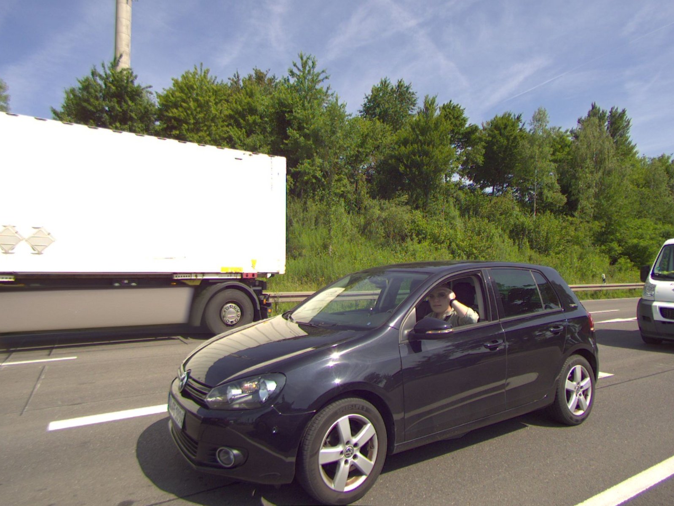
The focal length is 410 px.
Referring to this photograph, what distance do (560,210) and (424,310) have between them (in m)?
41.0

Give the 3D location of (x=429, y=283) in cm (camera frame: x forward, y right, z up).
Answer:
(327, 72, -23)

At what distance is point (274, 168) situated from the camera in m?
9.58

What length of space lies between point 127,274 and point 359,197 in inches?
811

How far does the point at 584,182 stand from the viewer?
143ft

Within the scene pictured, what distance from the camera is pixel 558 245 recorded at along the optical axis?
35373 millimetres

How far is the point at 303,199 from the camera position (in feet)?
32.7

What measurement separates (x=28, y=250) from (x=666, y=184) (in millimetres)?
71415

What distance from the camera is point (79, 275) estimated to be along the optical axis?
320 inches

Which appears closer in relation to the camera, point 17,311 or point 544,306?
point 544,306

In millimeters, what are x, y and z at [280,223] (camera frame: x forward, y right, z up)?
(9651, -1311, 668)

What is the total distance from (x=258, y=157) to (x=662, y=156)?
73786 mm

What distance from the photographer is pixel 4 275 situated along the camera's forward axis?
6884 millimetres

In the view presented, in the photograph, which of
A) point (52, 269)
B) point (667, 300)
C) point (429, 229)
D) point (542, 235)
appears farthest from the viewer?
point (542, 235)

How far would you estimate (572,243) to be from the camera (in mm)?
36364

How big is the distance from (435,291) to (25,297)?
786 cm

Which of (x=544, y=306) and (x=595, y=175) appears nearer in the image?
(x=544, y=306)

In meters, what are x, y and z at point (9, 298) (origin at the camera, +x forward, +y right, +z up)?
(7.48, -6.02, -0.80)

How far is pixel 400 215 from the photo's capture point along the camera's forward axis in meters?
25.9

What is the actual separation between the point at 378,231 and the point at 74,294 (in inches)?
866

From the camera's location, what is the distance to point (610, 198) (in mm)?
38677

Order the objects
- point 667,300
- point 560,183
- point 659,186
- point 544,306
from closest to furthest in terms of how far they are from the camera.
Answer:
point 544,306, point 667,300, point 560,183, point 659,186

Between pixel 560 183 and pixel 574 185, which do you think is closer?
pixel 574 185
